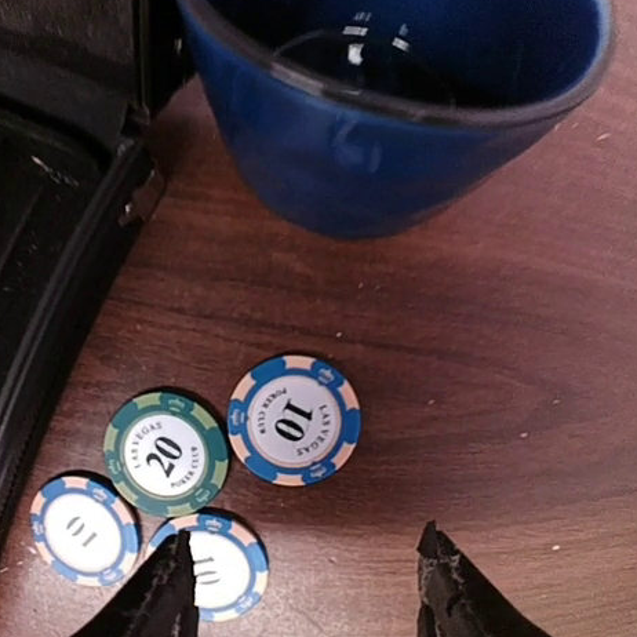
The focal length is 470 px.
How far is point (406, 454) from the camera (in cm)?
14.0
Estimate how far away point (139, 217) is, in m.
0.14
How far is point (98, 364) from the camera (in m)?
0.14
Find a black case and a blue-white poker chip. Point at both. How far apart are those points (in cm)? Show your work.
Black case: at (58, 68), depth: about 11.0 cm
Blue-white poker chip: at (294, 414), depth: about 13.7 cm
Difference across the image: about 12.1 cm
Depth difference = 13.7 - 11.0 = 2.7 cm
Straight-line distance = sqrt(difference across the image^2 + depth difference^2) = sqrt(12.1^2 + 2.7^2) = 12.4 cm
